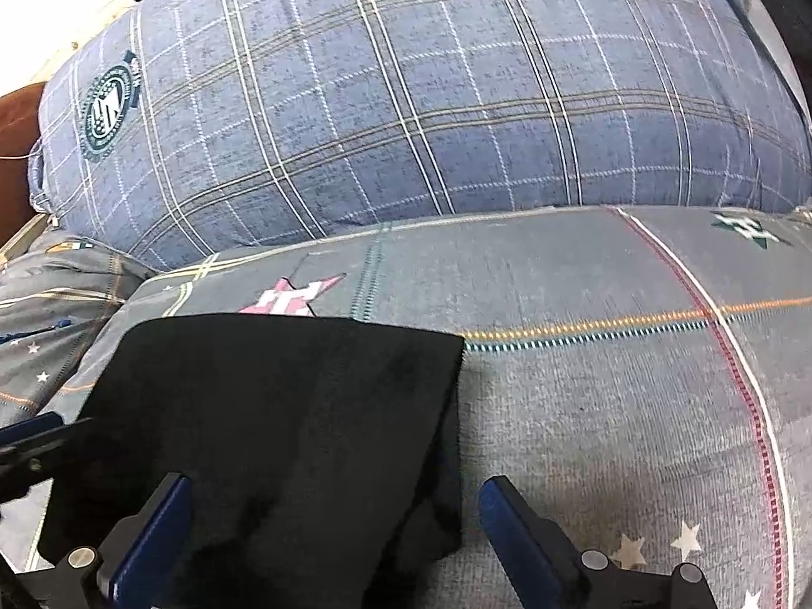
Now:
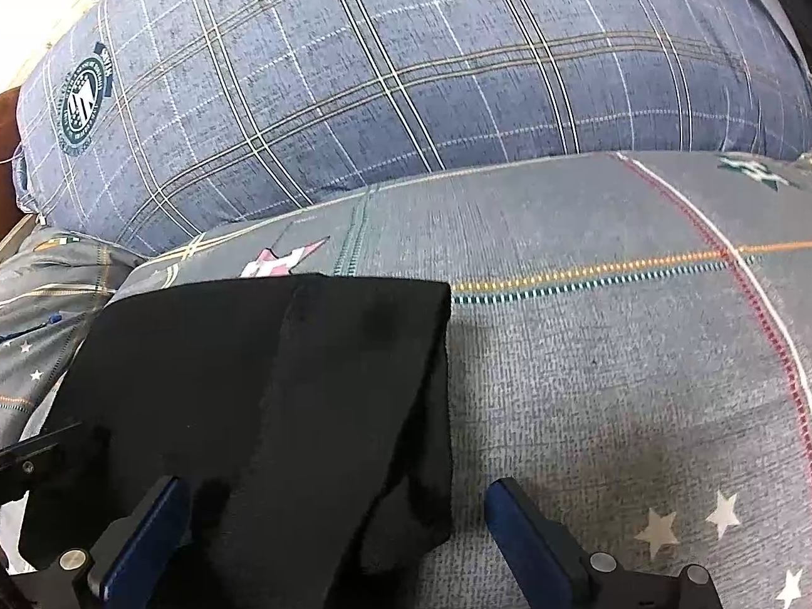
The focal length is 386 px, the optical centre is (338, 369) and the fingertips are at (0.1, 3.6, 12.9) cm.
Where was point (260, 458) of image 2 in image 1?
[296, 481]
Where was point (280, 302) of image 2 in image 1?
[314, 345]
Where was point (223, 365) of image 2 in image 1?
[259, 397]
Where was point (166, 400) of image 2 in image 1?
[202, 424]
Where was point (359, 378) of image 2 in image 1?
[386, 418]
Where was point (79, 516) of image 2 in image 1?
[96, 519]
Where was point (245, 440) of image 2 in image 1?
[281, 465]
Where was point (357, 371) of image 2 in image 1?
[384, 412]
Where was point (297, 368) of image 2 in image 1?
[330, 405]
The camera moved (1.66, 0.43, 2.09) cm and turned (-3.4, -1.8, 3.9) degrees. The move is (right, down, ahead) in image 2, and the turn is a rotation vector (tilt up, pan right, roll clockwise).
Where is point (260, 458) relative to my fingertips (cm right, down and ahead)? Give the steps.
Match in image 1: (296, 481)
Lens distortion: small
Without the rotation = (296, 481) rotated by (3.4, 1.8, -3.9) degrees = (316, 458)
Disparity in x = 316 − 260 = 56 px
Pixels from centre = 316 − 338 = -22 px
Depth = (focal length × move right − pixels from centre × move ahead) ÷ disparity = (386 × 1.66 − (-22) × 2.09) ÷ 56 = (640.76 − (-45.98)) ÷ 56 = 686.74 ÷ 56 = 12.3 cm
Right of the camera = (x − centre x) × depth ÷ focal length = (260 − 338) × 12.3 ÷ 386 = -2.5 cm
Down from the camera = (y − centre y) × depth ÷ focal length = (458 − 369) × 12.3 ÷ 386 = 2.8 cm
From the fingertips = (right, down, depth) − fingertips = (-2.5, 2.8, 12.3) − (0.1, 3.6, 12.9) = (-2.6, -0.8, -0.6) cm
Between the fingers? maybe
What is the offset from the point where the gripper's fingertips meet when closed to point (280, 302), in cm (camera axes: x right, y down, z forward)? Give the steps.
Match in image 1: (314, 345)
Lens distortion: small
Without the rotation = (314, 345) rotated by (3.4, 1.8, -3.9) degrees = (324, 323)
Disparity in x = 324 − 280 = 44 px
Pixels from centre = 324 − 338 = -14 px
Depth = (focal length × move right − pixels from centre × move ahead) ÷ disparity = (386 × 1.66 − (-14) × 2.09) ÷ 44 = (640.76 − (-29.26)) ÷ 44 = 670.02 ÷ 44 = 15.2 cm
Right of the camera = (x − centre x) × depth ÷ focal length = (280 − 338) × 15.2 ÷ 386 = -2.3 cm
Down from the camera = (y − centre y) × depth ÷ focal length = (302 − 369) × 15.2 ÷ 386 = -2.6 cm
From the fingertips = (right, down, depth) − fingertips = (-2.3, -2.6, 15.2) − (0.1, 3.6, 12.9) = (-2.4, -6.2, 2.3) cm
Between the fingers? no
